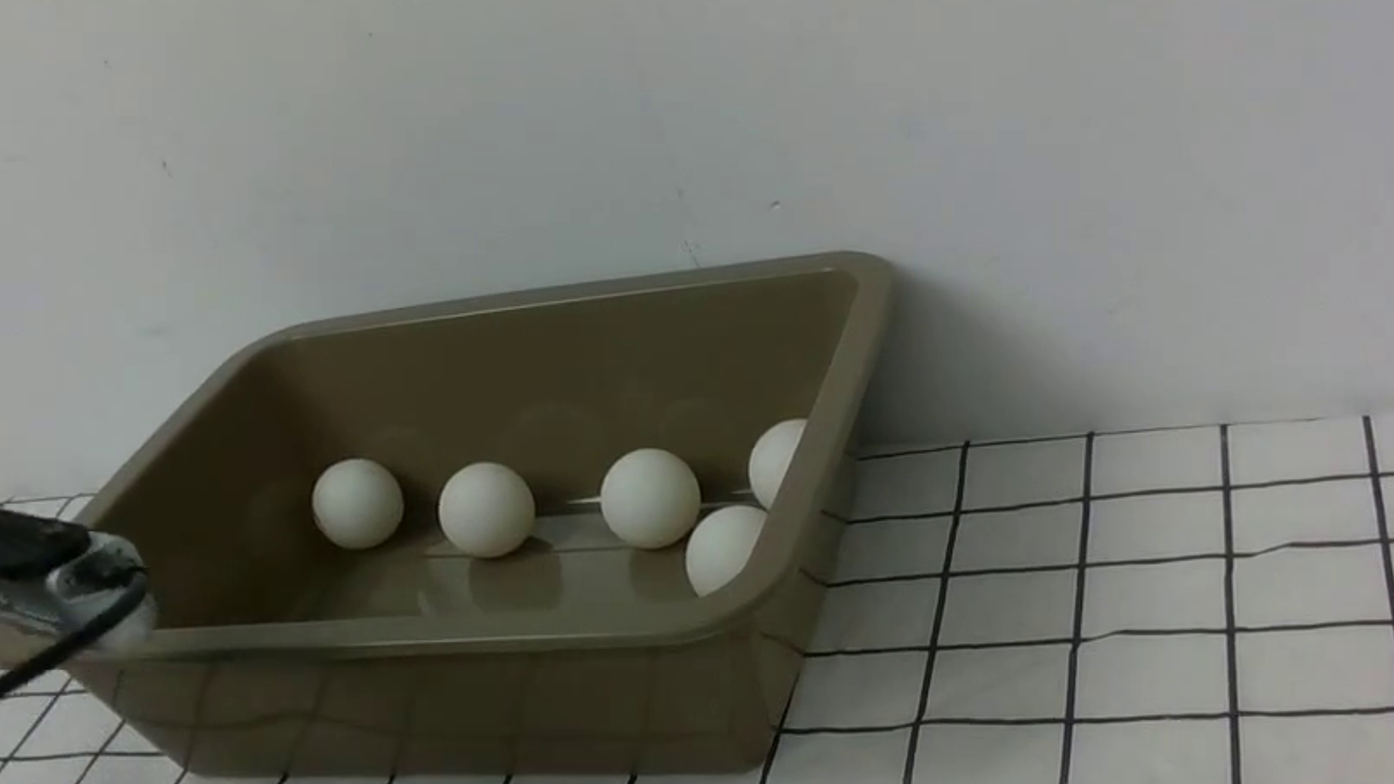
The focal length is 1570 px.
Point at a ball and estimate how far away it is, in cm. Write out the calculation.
Position in the image: (651, 490)
Opposite edges: (650, 449), (650, 547)
Size in pixels = 547 - 449 = 98 px
Real size ≈ 3.9 cm
Depth = focal length × real size / size in pixels = 1570 × 3.9 / 98 = 62.5 cm
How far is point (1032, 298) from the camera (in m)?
0.592
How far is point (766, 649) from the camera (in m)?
0.490
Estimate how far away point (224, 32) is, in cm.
62.6
